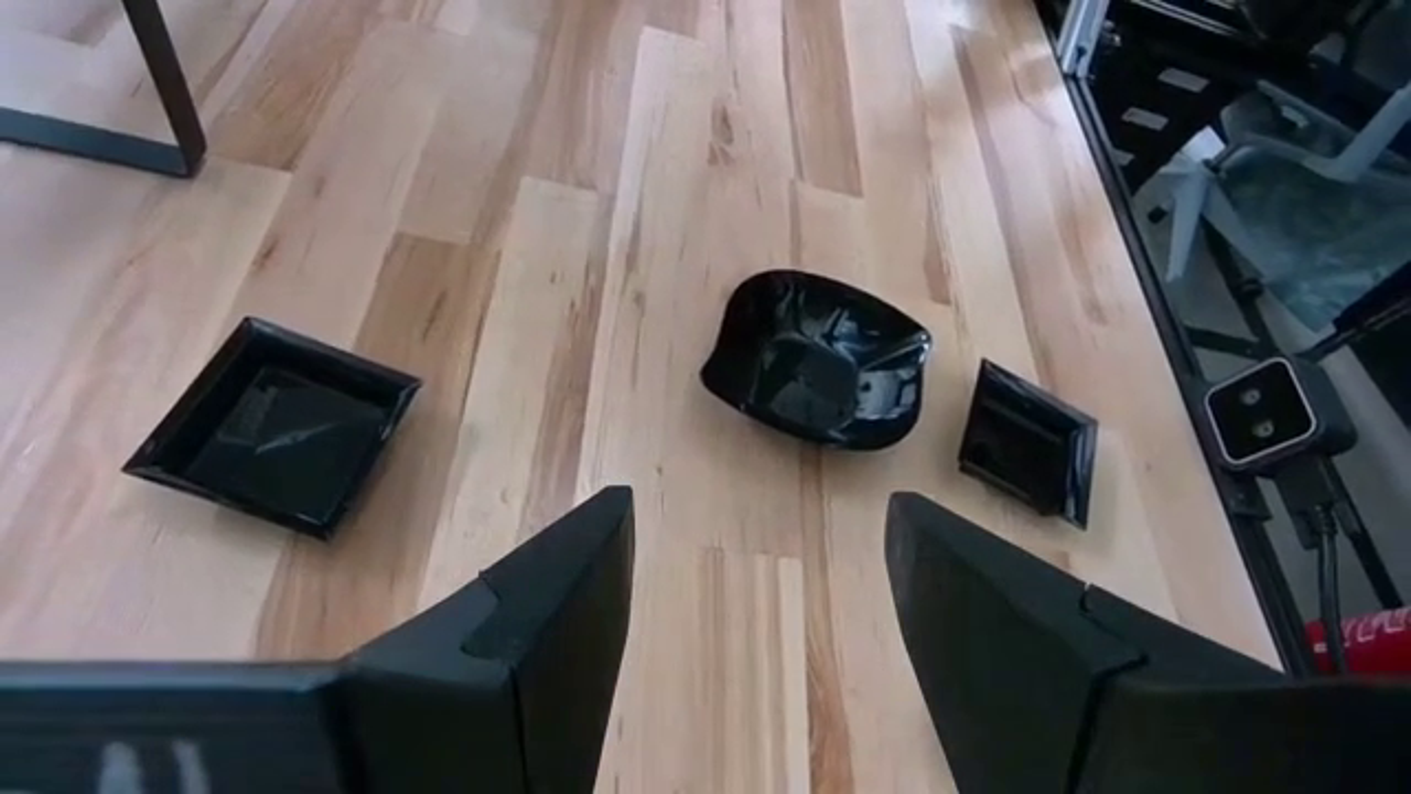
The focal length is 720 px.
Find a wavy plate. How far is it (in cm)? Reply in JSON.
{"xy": [816, 358], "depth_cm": 28.7}
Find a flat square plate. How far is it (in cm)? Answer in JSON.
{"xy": [276, 420], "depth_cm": 23.5}
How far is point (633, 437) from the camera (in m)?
0.276
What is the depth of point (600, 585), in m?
0.081
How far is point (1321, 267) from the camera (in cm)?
195.4
